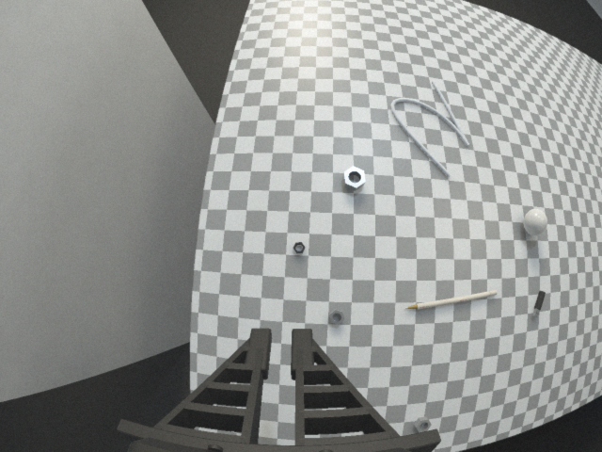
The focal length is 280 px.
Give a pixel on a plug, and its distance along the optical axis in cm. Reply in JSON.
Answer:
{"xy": [538, 303], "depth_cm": 29.0}

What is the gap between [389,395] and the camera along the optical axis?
0.291 metres

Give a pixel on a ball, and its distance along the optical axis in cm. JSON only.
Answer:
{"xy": [535, 222], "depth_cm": 29.2}

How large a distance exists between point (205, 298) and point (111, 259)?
0.397 metres

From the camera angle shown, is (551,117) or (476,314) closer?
(476,314)

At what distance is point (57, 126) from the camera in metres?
0.354

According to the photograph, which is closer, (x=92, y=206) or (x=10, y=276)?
(x=10, y=276)

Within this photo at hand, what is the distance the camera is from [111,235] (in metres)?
0.552

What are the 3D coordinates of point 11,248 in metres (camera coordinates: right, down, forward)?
(-0.469, 0.036, 0.272)

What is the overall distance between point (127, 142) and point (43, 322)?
46.5 centimetres

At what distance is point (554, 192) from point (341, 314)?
0.419 metres

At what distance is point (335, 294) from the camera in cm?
32.5

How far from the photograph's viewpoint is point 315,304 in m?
0.323

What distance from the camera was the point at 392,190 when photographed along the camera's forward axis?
1.142ft

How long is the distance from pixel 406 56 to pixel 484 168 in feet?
0.767

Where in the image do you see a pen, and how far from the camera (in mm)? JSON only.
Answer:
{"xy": [452, 300], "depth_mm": 306}

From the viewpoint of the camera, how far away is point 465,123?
0.365m

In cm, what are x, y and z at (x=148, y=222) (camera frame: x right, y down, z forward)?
(-43.8, -0.9, 71.2)

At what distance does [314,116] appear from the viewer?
1.242 ft

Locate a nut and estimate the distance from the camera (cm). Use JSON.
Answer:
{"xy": [341, 316], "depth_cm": 31.0}

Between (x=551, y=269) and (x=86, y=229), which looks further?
(x=86, y=229)
